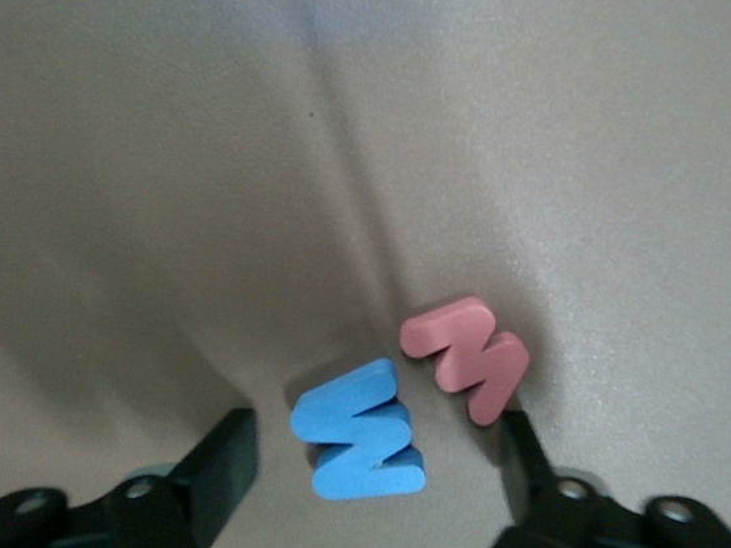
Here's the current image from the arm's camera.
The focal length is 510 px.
Q: How far back from the lens is the red letter at 464,352?
A: 13.4 cm
Q: camera to the blue letter at 361,435 distance pls
A: 13.7 cm
Q: Length of the red letter at 464,352?
A: 3.2 cm
